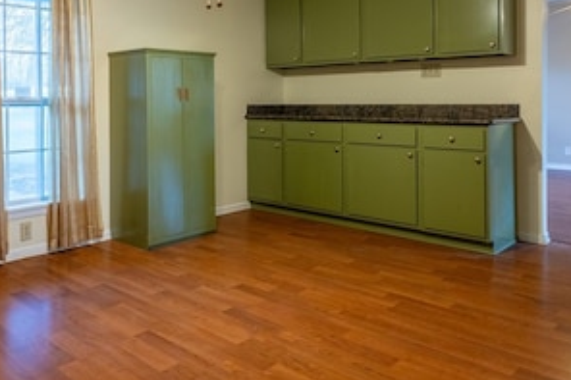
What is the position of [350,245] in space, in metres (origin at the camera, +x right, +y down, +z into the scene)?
(0.45, 0.40, 4.36)

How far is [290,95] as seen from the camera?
19.4 ft

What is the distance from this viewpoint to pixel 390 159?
457cm

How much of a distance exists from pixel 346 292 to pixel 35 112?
245 cm

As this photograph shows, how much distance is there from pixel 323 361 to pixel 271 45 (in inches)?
148

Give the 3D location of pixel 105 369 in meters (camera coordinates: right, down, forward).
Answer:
(-0.79, 0.76, 2.30)

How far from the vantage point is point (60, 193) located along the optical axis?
3738 millimetres

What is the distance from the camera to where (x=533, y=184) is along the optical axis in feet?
15.2

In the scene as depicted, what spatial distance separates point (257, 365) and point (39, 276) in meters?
1.71

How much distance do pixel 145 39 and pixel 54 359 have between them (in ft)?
9.27

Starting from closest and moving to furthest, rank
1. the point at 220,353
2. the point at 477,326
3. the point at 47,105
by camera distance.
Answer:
the point at 220,353, the point at 477,326, the point at 47,105

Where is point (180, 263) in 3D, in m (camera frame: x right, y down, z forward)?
(-0.76, 0.50, 3.73)

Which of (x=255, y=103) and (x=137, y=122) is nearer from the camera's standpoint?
(x=137, y=122)

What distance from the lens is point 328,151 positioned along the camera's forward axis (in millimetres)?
4883

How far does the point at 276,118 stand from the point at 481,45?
183 cm

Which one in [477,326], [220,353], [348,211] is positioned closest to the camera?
[220,353]

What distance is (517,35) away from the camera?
176 inches

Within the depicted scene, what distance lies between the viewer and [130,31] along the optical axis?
4121 mm

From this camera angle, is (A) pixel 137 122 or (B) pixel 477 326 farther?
(A) pixel 137 122

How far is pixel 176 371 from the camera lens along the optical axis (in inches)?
91.7

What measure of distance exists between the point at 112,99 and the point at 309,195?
2035 mm

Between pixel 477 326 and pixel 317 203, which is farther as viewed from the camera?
pixel 317 203

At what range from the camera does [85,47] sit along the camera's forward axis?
146 inches
